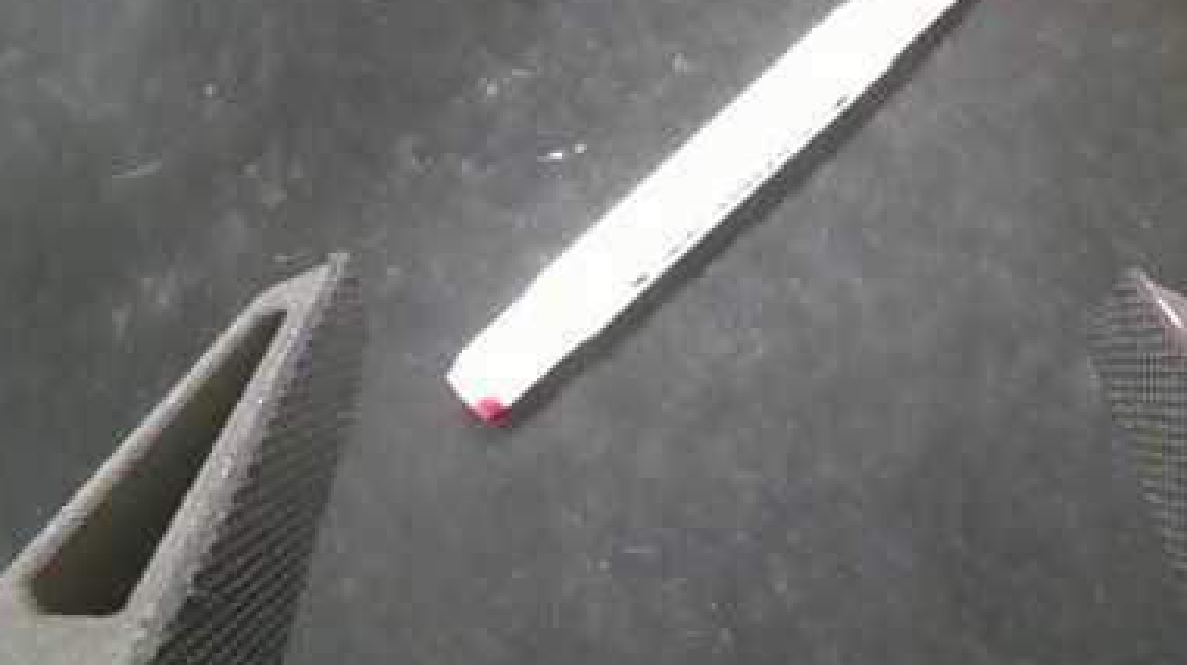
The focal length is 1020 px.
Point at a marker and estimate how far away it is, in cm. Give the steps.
Location: (844, 54)
Endpoints: (689, 144), (741, 202)
Span in pixels = √((741 − 689)² + (202 − 144)²) = 78 px
Physical span ≈ 1.7 cm
Depth = focal length × physical span / span in pixels = 1020 × 1.7 / 78 = 22.2 cm
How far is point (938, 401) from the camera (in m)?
0.202
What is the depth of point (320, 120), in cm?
26.7
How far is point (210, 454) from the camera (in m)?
0.096
